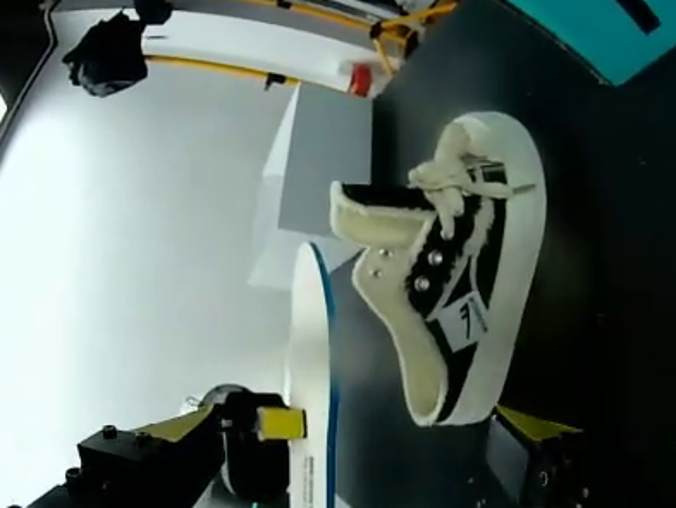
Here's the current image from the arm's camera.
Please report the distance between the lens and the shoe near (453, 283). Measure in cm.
Looks like 23.2 cm.

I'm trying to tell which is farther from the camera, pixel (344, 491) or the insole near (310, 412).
The more distant is pixel (344, 491).

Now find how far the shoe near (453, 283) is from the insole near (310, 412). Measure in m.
approx 0.130 m

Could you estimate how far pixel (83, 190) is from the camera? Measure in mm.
Its depth is about 1489 mm.

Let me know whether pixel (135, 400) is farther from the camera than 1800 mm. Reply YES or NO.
NO

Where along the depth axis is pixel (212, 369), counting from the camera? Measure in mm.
1450 mm, roughly.

